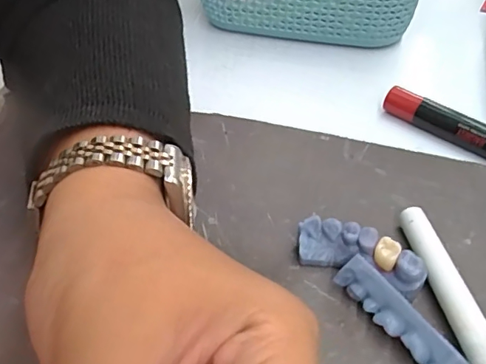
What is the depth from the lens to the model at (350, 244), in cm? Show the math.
Edges: (297, 233), (427, 275)
True size across the view ≈ 5.4 cm
Size in the image = sqrt((427 - 297)^2 + (275 - 233)^2) = 137 px
Focal length ≈ 480 px
Distance from the camera = focal length * true size / size in the image = 480 * 5.4 / 137 = 18.9 cm
